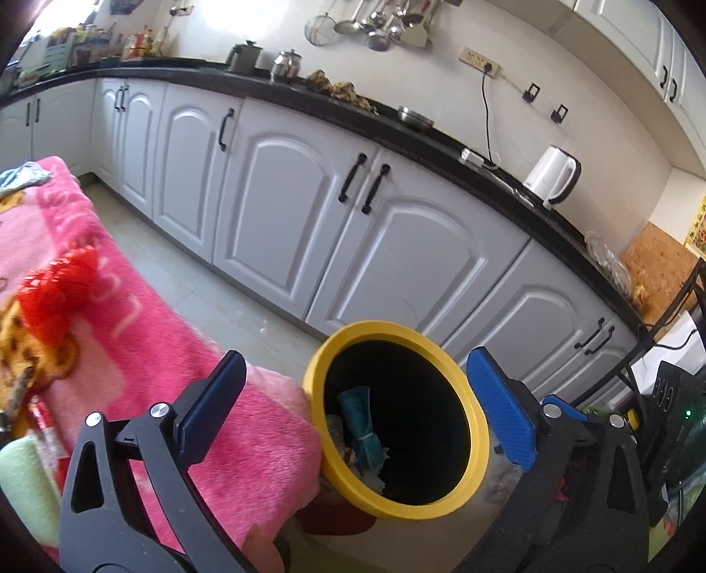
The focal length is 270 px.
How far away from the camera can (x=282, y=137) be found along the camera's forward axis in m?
0.589

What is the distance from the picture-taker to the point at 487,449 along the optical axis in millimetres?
284

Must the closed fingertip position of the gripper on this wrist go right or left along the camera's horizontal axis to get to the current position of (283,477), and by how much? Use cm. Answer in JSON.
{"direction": "left", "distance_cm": 5.0}

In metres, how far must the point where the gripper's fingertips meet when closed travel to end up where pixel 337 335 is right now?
0.191

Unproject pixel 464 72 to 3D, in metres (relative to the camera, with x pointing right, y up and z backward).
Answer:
(0.437, 0.816, -0.765)

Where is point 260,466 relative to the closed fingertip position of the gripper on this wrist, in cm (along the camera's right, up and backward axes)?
(-6.6, -9.9, -2.3)

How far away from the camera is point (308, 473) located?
172 mm

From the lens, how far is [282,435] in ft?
0.586

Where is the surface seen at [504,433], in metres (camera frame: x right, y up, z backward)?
(0.053, -0.053, -0.073)

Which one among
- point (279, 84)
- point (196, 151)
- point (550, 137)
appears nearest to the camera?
point (279, 84)

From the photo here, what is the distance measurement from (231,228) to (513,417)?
862mm

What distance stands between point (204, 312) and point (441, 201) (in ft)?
2.730

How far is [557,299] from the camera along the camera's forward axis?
0.554 m

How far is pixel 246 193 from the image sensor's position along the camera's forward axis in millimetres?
703

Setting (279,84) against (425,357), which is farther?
(279,84)

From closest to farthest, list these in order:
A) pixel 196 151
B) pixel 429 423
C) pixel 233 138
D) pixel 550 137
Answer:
pixel 429 423
pixel 233 138
pixel 196 151
pixel 550 137

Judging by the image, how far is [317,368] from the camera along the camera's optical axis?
27.0 centimetres

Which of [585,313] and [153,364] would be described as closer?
[153,364]

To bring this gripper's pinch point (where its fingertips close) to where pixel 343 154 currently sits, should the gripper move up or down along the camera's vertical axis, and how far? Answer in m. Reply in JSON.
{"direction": "up", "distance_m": 0.319}

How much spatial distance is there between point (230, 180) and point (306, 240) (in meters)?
0.300

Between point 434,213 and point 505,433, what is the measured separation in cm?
55.1

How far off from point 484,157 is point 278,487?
1155 millimetres

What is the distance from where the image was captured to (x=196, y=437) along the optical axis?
63mm

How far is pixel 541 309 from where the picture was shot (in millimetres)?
583

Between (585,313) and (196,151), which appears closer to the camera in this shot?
(585,313)

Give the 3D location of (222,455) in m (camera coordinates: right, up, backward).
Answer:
(-0.092, -0.123, -0.146)

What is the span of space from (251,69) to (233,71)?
9.8 cm
